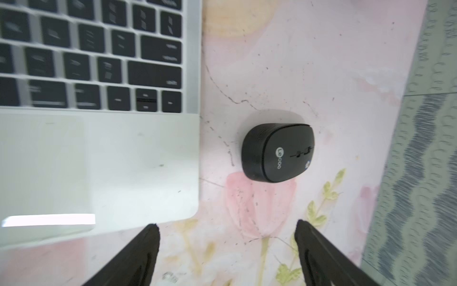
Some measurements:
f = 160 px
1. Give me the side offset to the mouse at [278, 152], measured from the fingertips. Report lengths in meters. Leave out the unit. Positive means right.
0.051
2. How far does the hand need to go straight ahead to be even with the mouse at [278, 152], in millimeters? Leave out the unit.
77
